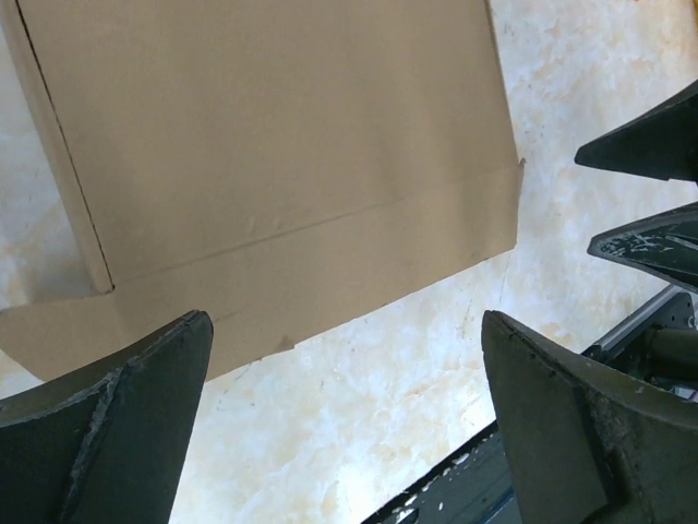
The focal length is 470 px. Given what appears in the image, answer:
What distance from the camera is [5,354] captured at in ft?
0.67

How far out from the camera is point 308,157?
228mm

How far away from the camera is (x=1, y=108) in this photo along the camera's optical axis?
214mm

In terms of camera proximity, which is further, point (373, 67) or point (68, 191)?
point (373, 67)

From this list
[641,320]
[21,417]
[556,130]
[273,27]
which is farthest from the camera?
[641,320]

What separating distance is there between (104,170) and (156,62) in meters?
0.05

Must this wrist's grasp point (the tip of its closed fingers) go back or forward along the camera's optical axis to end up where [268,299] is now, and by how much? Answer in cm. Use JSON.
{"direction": "forward", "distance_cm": 7.9}

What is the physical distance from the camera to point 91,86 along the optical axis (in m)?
0.18

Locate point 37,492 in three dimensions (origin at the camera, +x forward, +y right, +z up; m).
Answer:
(0.066, -0.045, -0.033)

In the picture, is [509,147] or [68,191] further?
[509,147]

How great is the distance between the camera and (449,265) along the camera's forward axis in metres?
0.30

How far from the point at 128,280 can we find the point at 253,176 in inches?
2.75

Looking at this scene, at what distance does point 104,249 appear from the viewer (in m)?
0.18

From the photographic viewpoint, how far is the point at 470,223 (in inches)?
11.76

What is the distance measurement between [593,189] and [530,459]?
42.6 centimetres

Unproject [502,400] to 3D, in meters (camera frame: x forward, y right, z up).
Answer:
(0.130, 0.042, -0.038)

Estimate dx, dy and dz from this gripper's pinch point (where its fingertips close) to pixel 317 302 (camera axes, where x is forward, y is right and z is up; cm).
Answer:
(9.6, -1.5, -0.2)

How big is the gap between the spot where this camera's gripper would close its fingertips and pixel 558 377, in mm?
70

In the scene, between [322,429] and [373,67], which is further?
[322,429]

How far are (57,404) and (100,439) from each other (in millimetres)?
11

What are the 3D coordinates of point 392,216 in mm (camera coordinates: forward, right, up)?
(259, 23, 25)

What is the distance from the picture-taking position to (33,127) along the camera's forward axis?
0.22 meters

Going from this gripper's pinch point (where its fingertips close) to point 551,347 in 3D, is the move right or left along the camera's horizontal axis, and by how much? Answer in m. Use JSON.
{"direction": "right", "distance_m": 0.049}

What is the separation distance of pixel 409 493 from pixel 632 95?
0.46m

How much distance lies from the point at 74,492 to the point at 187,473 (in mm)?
211

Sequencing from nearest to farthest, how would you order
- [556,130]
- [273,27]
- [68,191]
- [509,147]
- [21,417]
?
1. [21,417]
2. [68,191]
3. [273,27]
4. [509,147]
5. [556,130]

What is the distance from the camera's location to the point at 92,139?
0.586 feet
